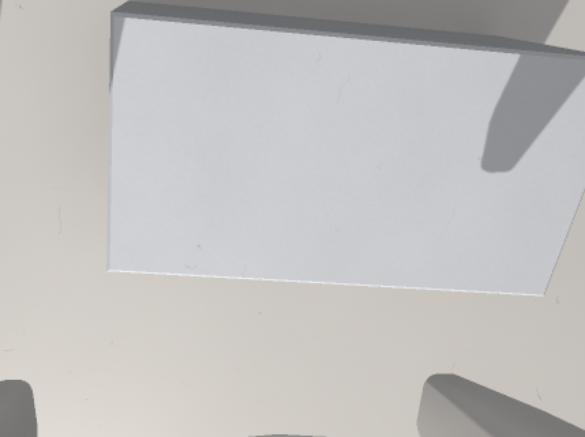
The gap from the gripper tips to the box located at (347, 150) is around 6.3 cm.
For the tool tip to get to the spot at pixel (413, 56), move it 4.0 cm right, 7.0 cm up and 2.7 cm forward.
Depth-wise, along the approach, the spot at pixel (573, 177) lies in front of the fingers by 2.9 cm.
